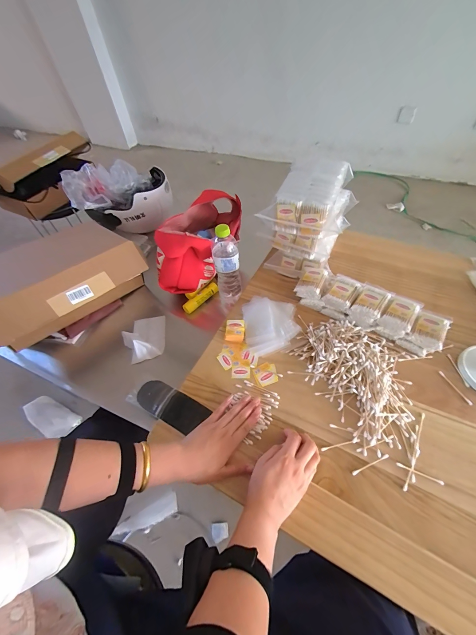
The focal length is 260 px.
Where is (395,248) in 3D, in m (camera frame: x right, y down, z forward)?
(0.458, -0.201, 0.760)

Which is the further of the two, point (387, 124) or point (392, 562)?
point (387, 124)

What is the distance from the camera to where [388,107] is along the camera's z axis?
178.7 cm

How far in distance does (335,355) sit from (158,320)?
0.465m

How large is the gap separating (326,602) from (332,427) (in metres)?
0.224

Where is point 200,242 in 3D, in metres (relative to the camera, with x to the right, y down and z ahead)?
(-0.091, -0.183, 0.644)

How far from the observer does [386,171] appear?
2.048 metres

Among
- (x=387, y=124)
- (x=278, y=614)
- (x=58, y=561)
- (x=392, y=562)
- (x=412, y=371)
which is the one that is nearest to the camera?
(x=58, y=561)

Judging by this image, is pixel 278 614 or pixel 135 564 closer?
pixel 278 614

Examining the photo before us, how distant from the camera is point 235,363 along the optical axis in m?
0.573

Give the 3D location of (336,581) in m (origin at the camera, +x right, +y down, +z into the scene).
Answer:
(0.139, 0.373, 0.371)

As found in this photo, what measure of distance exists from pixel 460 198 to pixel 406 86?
0.801m

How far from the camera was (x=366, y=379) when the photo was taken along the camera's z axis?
49.3 centimetres

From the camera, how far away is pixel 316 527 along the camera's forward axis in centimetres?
39.8

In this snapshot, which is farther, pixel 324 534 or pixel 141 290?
pixel 141 290

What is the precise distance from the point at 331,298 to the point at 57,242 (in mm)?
768

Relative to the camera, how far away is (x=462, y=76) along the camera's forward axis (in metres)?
1.536

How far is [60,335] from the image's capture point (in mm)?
691

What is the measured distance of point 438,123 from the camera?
5.725ft

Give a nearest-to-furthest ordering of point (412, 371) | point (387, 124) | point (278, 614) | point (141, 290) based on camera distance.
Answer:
point (278, 614) < point (412, 371) < point (141, 290) < point (387, 124)

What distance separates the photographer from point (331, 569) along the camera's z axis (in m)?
0.396

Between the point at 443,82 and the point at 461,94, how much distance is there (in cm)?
13.5

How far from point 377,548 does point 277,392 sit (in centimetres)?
26.6
